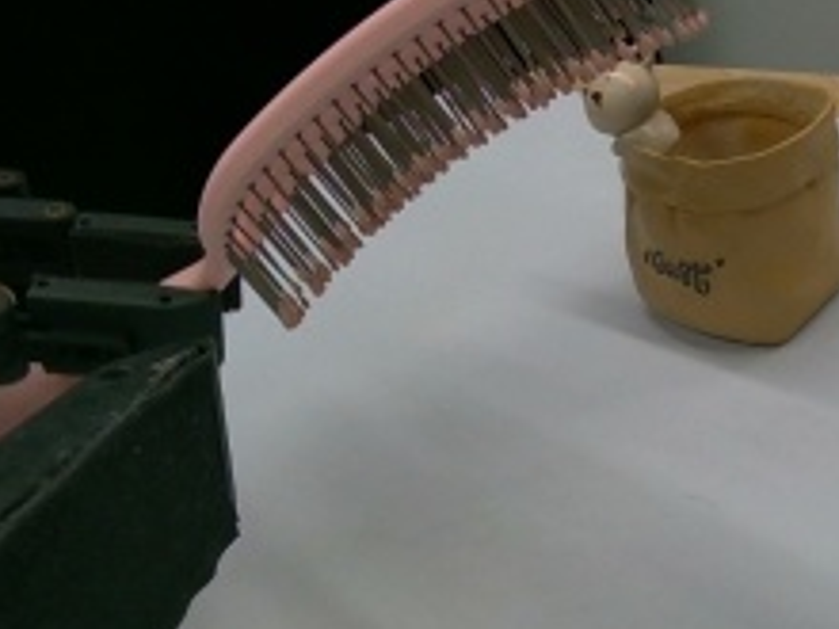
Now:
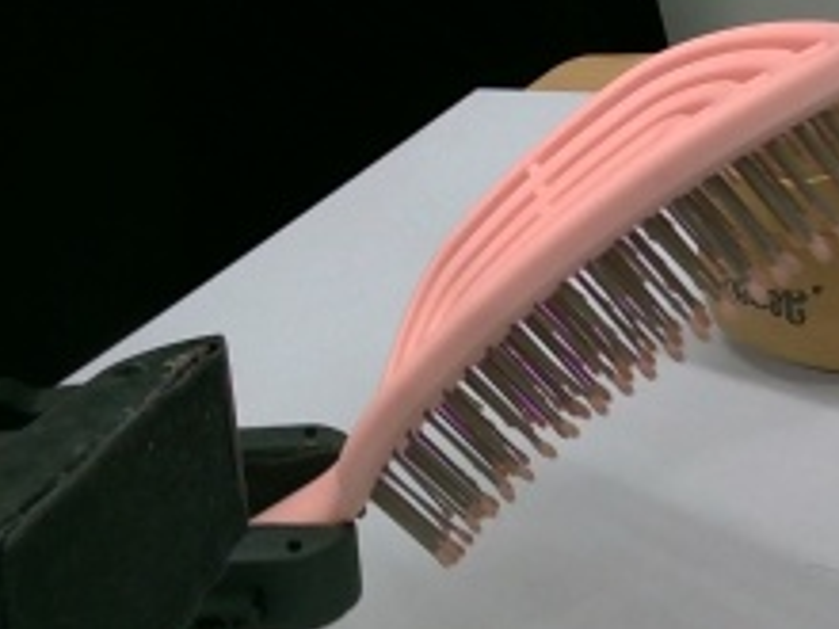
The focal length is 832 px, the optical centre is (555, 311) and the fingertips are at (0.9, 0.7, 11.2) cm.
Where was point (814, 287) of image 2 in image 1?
[717, 260]
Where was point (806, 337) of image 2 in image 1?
[710, 307]
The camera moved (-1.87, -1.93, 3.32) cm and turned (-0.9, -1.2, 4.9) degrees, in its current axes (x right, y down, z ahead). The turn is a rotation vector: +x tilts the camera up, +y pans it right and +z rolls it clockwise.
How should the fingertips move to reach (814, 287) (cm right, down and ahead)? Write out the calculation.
Same point in image 1: (717, 260)
Lens distortion: small
Without the rotation = (717, 260) rotated by (0.9, 1.2, -4.9) degrees = (730, 232)
Shift in x = 730 − 814 = -84 px
Pixels from centre = 730 − 555 = 175 px
Depth = (focal length × move right − pixels from centre × move ahead) ÷ shift = (832 × (-1.87) − 175 × 3.32) ÷ (-84) = (-1555.84 − 581) ÷ (-84) = -2136.84 ÷ (-84) = 25.4 cm
Right of the camera = (x − centre x) × depth ÷ focal length = (814 − 555) × 25.4 ÷ 832 = 7.9 cm
Down from the camera = (y − centre y) × depth ÷ focal length = (287 − 311) × 25.4 ÷ 832 = -0.7 cm
Offset = (right, down, depth) − fingertips = (7.9, -0.7, 25.4) − (0.9, 0.7, 11.2) = (7.0, -1.4, 14.2) cm
Would the fingertips close on that exact spot? no
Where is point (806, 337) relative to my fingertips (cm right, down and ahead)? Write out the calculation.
Same point in image 1: (710, 307)
Lens distortion: small
Without the rotation = (710, 307) rotated by (0.9, 1.2, -4.9) degrees = (727, 280)
Shift in x = 727 − 806 = -79 px
Pixels from centre = 727 − 555 = 172 px
Depth = (focal length × move right − pixels from centre × move ahead) ÷ shift = (832 × (-1.87) − 172 × 3.32) ÷ (-79) = (-1555.84 − 571.04) ÷ (-79) = -2126.88 ÷ (-79) = 26.9 cm
Right of the camera = (x − centre x) × depth ÷ focal length = (806 − 555) × 26.9 ÷ 832 = 8.1 cm
Down from the camera = (y − centre y) × depth ÷ focal length = (337 − 311) × 26.9 ÷ 832 = 0.8 cm
Offset = (right, down, depth) − fingertips = (8.1, 0.8, 26.9) − (0.9, 0.7, 11.2) = (7.2, 0.1, 15.7) cm
Would the fingertips close on that exact spot? no
